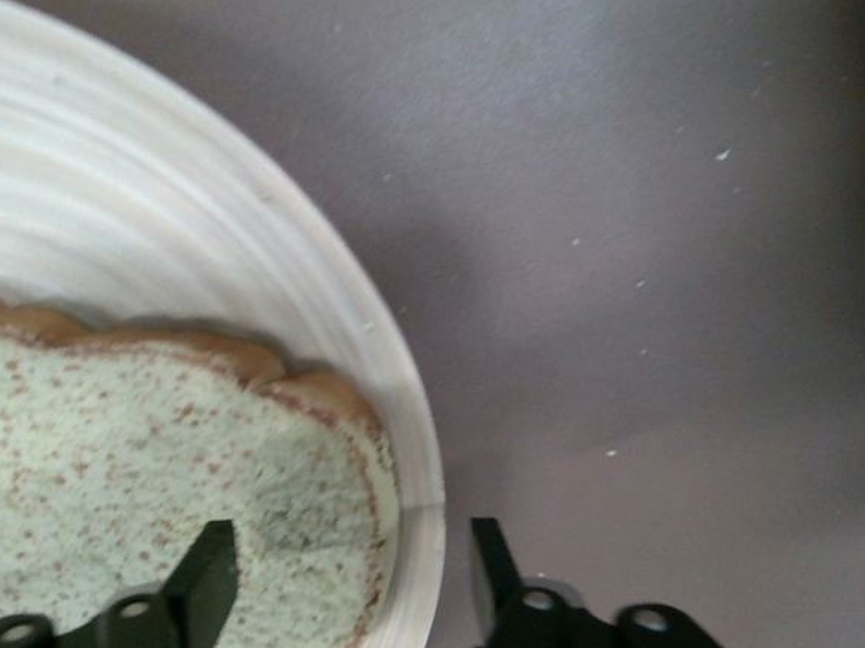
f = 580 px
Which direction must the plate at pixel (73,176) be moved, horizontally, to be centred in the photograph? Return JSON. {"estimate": "right"}
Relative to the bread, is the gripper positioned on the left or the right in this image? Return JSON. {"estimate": "right"}
